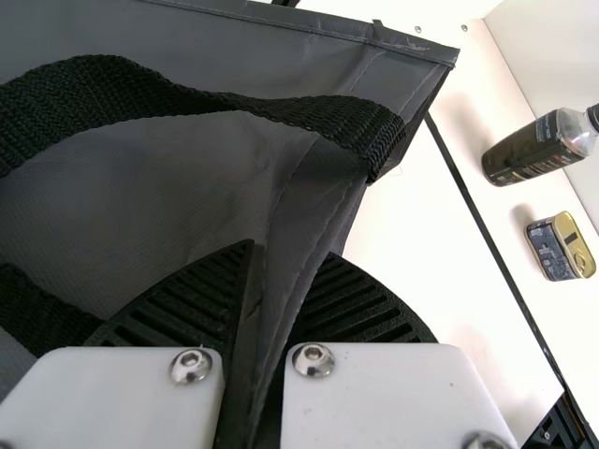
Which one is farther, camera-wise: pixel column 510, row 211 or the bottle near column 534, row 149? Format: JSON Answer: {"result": "pixel column 510, row 211"}
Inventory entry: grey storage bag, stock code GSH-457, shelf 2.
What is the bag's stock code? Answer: The bag's stock code is GSH-457.
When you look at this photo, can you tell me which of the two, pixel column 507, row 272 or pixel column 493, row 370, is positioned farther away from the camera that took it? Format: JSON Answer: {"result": "pixel column 507, row 272"}
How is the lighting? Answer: The white surface is brightly lit, while the dark fabric looks dimmer.
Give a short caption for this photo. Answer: Gripper holding a fabric bag
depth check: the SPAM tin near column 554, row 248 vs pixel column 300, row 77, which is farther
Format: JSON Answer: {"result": "SPAM tin near column 554, row 248"}
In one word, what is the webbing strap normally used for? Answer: Carrying
